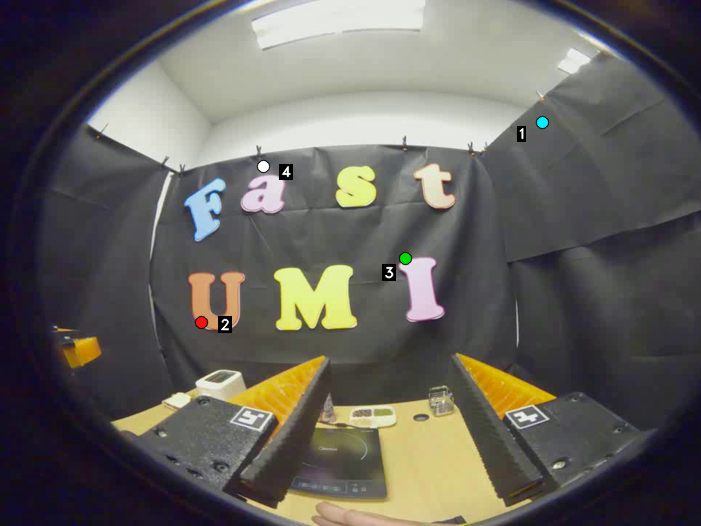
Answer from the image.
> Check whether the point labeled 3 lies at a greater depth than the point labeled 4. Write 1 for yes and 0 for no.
0
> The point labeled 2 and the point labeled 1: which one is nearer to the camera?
The point labeled 1
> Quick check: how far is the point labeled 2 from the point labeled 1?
187.9 centimeters
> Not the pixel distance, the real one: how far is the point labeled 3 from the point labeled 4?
99.7 centimeters
